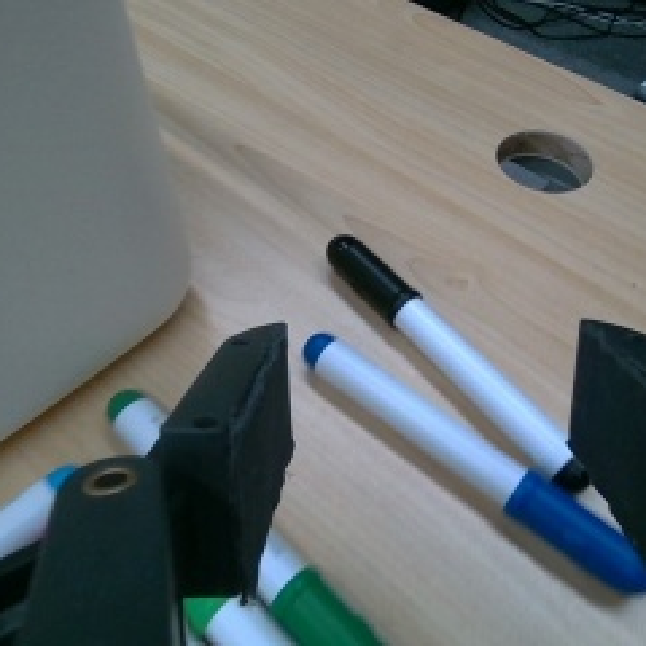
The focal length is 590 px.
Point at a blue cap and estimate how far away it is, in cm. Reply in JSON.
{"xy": [545, 510], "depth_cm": 18.3}
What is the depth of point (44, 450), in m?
0.198
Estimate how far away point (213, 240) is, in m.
0.258
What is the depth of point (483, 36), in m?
0.370
